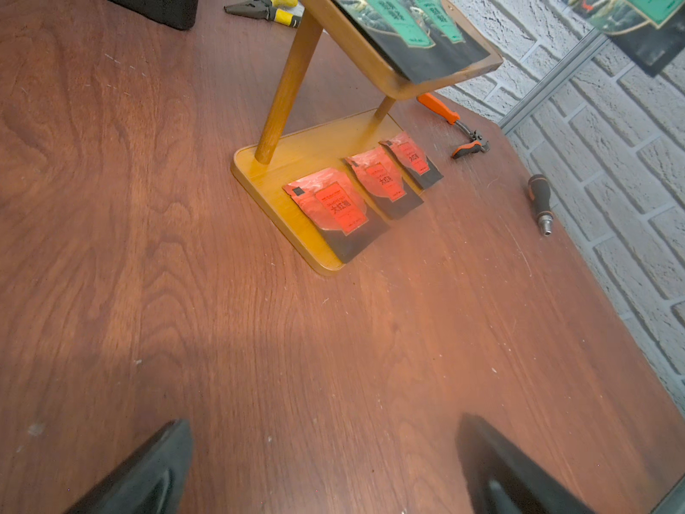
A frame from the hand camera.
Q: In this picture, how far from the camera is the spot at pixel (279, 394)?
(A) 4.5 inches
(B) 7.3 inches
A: B
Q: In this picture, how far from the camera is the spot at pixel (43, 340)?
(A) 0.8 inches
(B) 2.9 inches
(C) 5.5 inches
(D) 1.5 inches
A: C
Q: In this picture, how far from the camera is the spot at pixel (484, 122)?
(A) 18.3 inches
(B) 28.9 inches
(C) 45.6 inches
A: B
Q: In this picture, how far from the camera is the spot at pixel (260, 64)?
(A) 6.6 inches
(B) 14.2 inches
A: B
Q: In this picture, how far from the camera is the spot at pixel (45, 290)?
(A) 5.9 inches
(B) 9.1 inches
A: A
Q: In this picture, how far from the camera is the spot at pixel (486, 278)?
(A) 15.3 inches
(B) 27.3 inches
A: A
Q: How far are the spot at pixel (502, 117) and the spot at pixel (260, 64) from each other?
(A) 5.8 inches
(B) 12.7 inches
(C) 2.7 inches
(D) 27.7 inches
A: D
